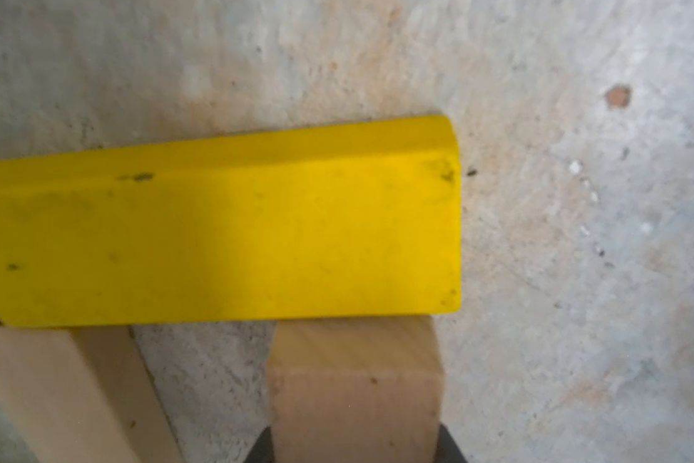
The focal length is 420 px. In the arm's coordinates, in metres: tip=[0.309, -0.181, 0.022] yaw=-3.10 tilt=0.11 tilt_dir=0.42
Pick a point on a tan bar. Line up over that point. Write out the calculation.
Tan bar: at (356, 411)
Where the gripper would land: (357, 437)
Offset right in the picture ~ 0.001 m
Offset up in the picture ~ 0.025 m
Picture right, in the arm's axes = (cos(yaw), sin(yaw)) = (cos(-3.10), sin(-3.10)) = (-0.999, -0.042)
Picture up, in the arm's axes = (-sin(yaw), cos(yaw)) = (0.042, -0.999)
Move = offset right * picture right + offset up * picture up = 0.001 * (-0.999, -0.042) + 0.025 * (0.042, -0.999) = (0.000, -0.025) m
New position = tip + move = (0.309, -0.181) + (0.000, -0.025) = (0.309, -0.206) m
Distance to move = sqrt(0.000**2 + (-0.025)**2) = 0.025 m
Lined up before moving (within 0.02 m)? 0.025 >= 0.02, so no
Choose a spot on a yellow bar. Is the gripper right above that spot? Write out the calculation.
Yellow bar: at (196, 223)
Where the gripper would land: (357, 437)
Offset right in the picture ~ -0.025 m
Offset up in the picture ~ 0.054 m
Picture right, in the arm's axes = (cos(yaw), sin(yaw)) = (cos(-3.10), sin(-3.10)) = (-0.999, -0.042)
Picture up, in the arm's axes = (-sin(yaw), cos(yaw)) = (0.042, -0.999)
Move = offset right * picture right + offset up * picture up = -0.025 * (-0.999, -0.042) + 0.054 * (0.042, -0.999) = (0.027, -0.053) m
New position = tip + move = (0.309, -0.181) + (0.027, -0.053) = (0.336, -0.234) m
Distance to move = sqrt(0.027**2 + (-0.053)**2) = 0.059 m
Lined up (within 0.02 m)? 0.059 >= 0.02, so no
